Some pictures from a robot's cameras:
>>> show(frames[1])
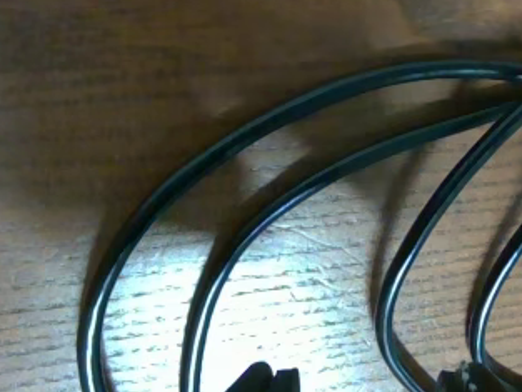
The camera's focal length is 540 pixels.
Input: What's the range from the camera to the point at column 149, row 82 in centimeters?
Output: 10.8
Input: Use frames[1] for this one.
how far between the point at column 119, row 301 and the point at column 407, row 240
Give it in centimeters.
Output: 6.4
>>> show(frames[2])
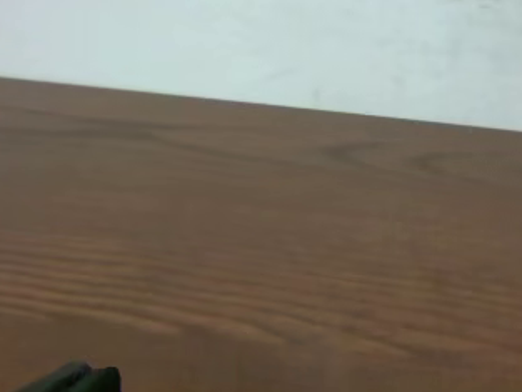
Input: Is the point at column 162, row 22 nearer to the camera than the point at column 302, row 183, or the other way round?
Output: point at column 302, row 183
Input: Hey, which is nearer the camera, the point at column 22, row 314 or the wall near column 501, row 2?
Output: point at column 22, row 314
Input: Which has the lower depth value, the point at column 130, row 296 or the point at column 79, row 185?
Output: point at column 130, row 296
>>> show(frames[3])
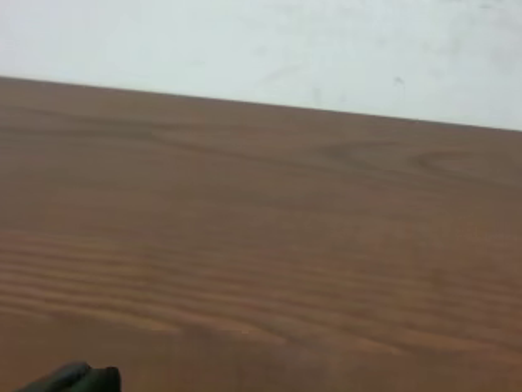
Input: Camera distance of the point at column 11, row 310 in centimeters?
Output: 35.1
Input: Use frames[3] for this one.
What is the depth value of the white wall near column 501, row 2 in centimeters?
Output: 50.3
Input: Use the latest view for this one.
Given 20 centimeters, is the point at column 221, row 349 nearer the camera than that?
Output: No.
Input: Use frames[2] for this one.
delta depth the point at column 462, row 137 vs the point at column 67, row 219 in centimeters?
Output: 12.0
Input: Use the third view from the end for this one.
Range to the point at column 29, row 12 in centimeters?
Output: 10.2
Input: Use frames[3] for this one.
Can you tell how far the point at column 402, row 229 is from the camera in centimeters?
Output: 41.3
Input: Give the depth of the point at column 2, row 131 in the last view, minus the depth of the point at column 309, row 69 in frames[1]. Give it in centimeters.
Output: 44.5
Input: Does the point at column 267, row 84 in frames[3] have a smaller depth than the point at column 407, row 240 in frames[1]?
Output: No.
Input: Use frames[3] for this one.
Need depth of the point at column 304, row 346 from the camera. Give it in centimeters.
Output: 31.6
